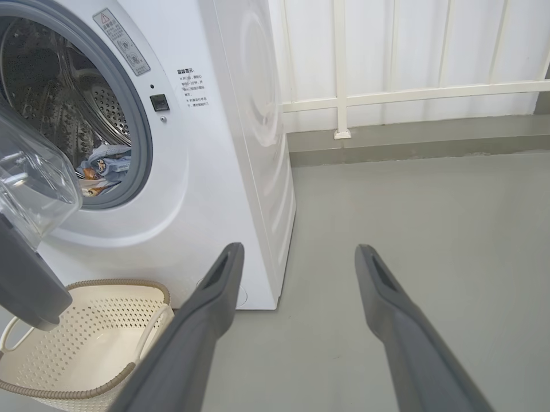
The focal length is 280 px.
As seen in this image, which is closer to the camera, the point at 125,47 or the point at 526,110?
the point at 125,47

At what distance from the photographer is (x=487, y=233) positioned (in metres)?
0.632

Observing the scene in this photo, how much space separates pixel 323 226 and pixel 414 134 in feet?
1.855

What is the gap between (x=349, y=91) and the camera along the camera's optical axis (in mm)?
1023

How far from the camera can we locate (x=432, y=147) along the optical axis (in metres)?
0.969

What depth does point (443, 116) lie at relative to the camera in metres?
1.071

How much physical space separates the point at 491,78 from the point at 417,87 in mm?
249

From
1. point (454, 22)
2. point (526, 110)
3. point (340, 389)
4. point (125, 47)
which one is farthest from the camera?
point (526, 110)

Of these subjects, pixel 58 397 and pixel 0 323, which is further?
pixel 0 323

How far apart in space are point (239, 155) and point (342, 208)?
0.511m

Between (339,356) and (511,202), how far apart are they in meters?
0.644

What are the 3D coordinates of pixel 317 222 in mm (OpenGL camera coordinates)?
(121, -47, -788)

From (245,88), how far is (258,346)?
0.443 meters

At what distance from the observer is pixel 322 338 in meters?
0.500

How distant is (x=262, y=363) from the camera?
48.5cm

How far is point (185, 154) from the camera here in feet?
1.312

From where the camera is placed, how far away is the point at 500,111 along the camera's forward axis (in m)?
1.026

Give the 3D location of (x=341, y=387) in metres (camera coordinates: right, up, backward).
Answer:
(0.104, -0.283, -0.425)

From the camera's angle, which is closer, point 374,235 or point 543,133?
point 374,235

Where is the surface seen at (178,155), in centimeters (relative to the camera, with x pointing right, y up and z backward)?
(-13.6, 7.2, -40.5)

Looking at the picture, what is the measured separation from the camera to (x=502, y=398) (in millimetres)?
362

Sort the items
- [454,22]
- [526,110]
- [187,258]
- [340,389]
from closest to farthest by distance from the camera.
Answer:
[340,389], [187,258], [454,22], [526,110]

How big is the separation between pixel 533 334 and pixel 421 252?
245 millimetres
